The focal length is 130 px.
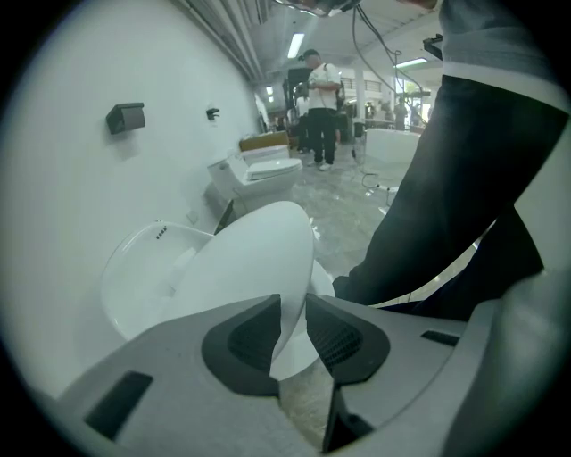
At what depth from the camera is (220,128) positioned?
4.423 feet

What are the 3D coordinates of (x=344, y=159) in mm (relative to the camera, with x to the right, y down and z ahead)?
(1075, -1387, 2413)

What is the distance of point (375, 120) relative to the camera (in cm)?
340.0

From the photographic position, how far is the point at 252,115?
3.020 meters

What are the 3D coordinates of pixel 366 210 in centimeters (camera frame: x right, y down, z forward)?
(69.2, -17.1, 114.1)

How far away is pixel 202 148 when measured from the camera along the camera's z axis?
1005mm

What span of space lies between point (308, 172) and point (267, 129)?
10.970ft

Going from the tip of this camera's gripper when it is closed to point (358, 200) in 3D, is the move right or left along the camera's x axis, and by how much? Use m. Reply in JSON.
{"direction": "right", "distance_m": 0.676}

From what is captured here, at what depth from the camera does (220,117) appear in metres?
1.344

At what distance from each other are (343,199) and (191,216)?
1.357 meters

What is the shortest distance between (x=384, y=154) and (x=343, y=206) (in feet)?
6.329

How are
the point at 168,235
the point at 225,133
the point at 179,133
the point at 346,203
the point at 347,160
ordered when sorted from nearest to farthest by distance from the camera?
the point at 168,235, the point at 179,133, the point at 346,203, the point at 225,133, the point at 347,160

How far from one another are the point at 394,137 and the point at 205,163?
2.951 metres

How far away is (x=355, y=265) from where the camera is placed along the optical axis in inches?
30.07

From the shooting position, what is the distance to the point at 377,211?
43.15 inches

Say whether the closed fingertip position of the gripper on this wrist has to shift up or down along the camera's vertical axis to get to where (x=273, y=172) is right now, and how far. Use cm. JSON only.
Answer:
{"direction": "up", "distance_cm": 48.0}

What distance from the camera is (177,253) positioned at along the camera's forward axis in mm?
356

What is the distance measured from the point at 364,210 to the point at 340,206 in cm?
22.6

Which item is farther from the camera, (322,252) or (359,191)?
(359,191)

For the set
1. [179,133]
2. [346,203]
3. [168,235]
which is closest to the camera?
[168,235]

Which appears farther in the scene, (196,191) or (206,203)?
(206,203)

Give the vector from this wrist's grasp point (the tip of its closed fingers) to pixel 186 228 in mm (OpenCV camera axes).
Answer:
(-365, -56, 288)

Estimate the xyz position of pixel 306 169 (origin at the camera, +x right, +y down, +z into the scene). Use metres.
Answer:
(0.265, -1.012, 2.166)

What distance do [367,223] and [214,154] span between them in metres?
1.611

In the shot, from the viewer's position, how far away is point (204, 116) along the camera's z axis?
39.40 inches

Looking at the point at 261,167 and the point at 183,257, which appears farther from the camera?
the point at 261,167

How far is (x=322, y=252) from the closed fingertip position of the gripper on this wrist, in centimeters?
80.6
